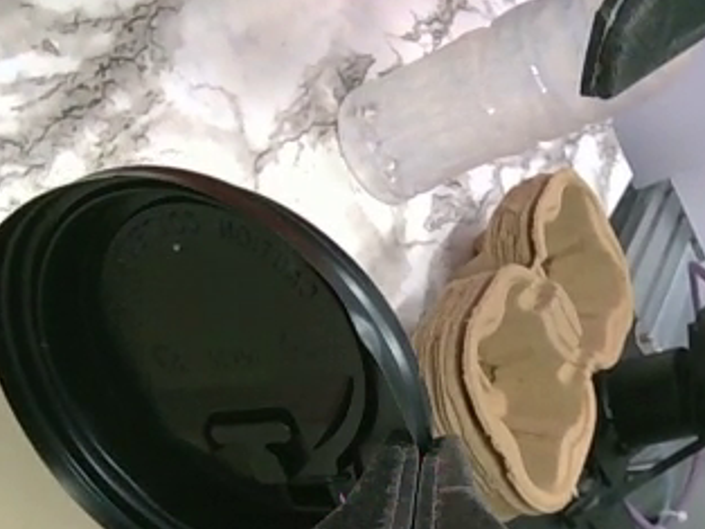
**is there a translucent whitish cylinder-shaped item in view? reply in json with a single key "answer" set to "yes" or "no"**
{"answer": "yes"}

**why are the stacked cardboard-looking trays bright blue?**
they aren't blue, they're a tan brown color.

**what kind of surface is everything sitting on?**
a white and grey marble-patterned surface

**Which of the spot at [311, 138] or the spot at [100, 512] is the shorter distance from the camera?**
The spot at [100, 512]

**How far off is the spot at [100, 512] from the black lid at pixel [185, 379]?**
1.3 in

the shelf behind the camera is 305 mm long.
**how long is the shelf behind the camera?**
305 mm

